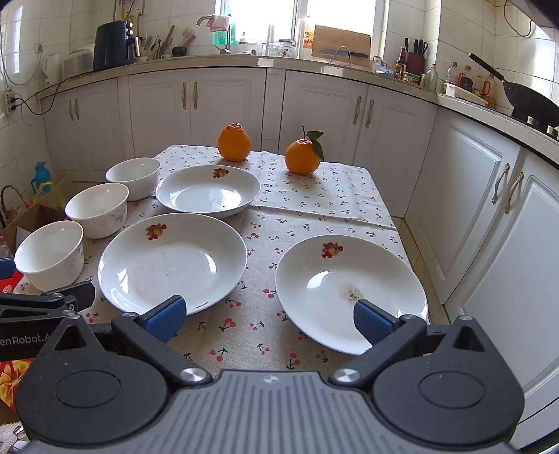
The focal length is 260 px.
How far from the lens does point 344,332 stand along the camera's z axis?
259 millimetres

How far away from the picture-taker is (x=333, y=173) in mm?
624

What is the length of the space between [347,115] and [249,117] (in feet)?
1.544

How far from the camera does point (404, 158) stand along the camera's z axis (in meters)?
1.168

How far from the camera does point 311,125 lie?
1155 mm

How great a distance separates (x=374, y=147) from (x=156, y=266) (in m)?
1.187

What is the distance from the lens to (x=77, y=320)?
7.0 centimetres

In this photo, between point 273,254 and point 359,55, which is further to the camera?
point 359,55

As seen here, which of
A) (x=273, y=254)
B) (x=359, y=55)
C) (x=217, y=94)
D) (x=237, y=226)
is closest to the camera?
(x=273, y=254)

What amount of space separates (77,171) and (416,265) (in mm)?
2221

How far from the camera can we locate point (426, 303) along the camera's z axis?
0.858 ft

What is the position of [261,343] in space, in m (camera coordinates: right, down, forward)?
(-0.010, 0.104, 0.247)

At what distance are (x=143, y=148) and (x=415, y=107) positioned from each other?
57.77 inches

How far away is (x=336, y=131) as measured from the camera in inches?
45.32

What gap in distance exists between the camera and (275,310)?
284 millimetres

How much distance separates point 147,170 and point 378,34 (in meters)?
1.696

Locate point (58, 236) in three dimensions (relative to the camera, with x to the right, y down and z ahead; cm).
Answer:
(-30.4, -0.5, 28.1)

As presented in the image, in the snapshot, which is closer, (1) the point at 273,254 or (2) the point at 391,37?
(1) the point at 273,254

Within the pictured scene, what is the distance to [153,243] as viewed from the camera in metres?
0.339

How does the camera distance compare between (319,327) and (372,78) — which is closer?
(319,327)

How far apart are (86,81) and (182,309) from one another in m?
1.680

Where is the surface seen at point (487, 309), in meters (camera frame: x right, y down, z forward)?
(0.696, 0.224, 0.599)

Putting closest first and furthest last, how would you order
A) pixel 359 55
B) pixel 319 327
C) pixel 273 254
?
pixel 319 327
pixel 273 254
pixel 359 55
